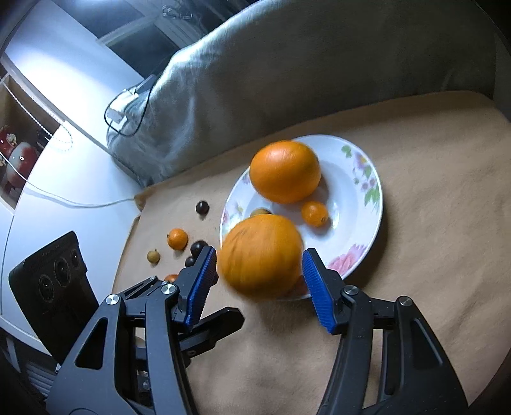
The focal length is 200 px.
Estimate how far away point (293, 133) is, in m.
0.26
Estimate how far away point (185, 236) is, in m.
0.31
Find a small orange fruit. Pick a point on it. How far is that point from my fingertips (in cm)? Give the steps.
Where the fingertips would meet: pixel (258, 255), depth ≈ 12.9 cm
Small orange fruit: pixel (315, 213), depth ≈ 17.8 cm
Forward = object depth − fingertip depth = 17.8 − 12.9 = 4.9 cm
Right of the fingertips ≈ 5.3 cm
Down from the fingertips ≈ -2.6 cm
Total distance = √(forward² + right² + down²) = √(4.9² + 5.3² + (-2.6)²) = 7.7 cm
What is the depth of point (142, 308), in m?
0.07
